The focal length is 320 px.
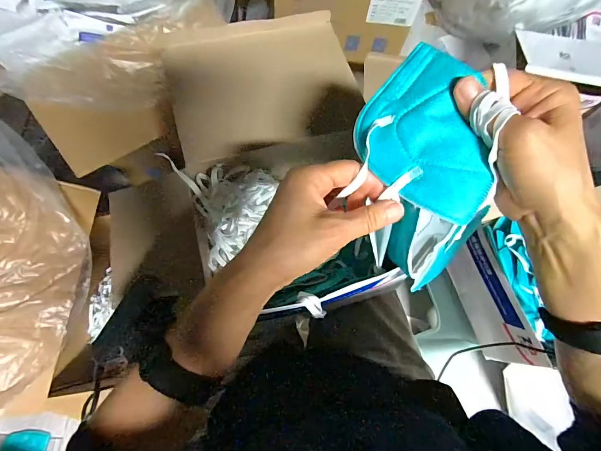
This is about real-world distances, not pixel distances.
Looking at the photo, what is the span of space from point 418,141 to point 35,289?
611 mm

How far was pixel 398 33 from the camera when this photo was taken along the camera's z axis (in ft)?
3.082

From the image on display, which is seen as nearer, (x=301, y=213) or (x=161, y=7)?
(x=301, y=213)

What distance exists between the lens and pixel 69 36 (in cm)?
55.1

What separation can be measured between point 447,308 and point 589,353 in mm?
511

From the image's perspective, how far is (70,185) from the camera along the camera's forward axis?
585 mm

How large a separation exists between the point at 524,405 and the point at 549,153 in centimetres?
85.2

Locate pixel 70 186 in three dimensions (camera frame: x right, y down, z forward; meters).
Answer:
(-0.419, -0.071, 0.585)

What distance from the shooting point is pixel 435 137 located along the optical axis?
0.241 metres

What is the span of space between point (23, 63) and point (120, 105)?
15.2cm

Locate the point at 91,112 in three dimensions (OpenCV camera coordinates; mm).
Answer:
(-403, -218, 620)

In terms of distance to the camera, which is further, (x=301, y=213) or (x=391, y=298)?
(x=391, y=298)

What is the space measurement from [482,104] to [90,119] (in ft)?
2.227

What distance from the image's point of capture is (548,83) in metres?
0.217

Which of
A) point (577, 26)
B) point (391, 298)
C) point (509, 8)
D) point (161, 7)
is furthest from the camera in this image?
point (577, 26)

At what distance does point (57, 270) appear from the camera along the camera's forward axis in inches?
21.62

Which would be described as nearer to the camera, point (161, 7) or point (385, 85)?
point (385, 85)

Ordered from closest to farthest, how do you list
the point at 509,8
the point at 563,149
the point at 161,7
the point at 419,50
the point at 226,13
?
the point at 563,149 < the point at 419,50 < the point at 161,7 < the point at 226,13 < the point at 509,8

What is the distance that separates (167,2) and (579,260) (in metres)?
0.701

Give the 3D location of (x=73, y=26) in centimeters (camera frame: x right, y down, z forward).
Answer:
(-38.7, -34.0, 54.7)

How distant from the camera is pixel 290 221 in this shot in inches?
8.90

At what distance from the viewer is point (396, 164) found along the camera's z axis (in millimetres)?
248

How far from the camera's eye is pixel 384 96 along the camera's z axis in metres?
0.258
